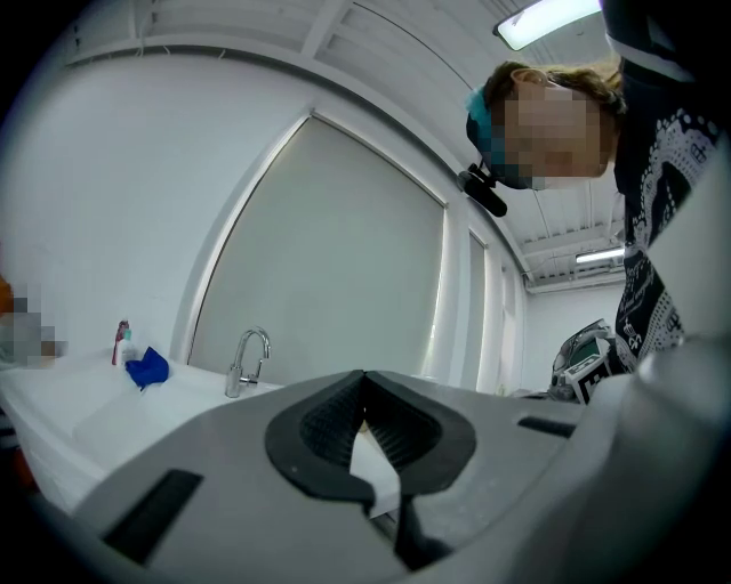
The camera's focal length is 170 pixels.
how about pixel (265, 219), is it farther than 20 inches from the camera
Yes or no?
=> yes
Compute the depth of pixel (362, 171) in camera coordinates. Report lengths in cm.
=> 116.7 centimeters, roughly.
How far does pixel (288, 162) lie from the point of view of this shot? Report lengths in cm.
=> 86.9 centimeters from the camera.
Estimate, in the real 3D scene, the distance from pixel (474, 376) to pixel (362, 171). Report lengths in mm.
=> About 2466 millimeters, straight-line.
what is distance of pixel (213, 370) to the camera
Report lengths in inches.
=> Roughly 22.6 inches.
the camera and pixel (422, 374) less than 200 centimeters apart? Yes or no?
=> yes
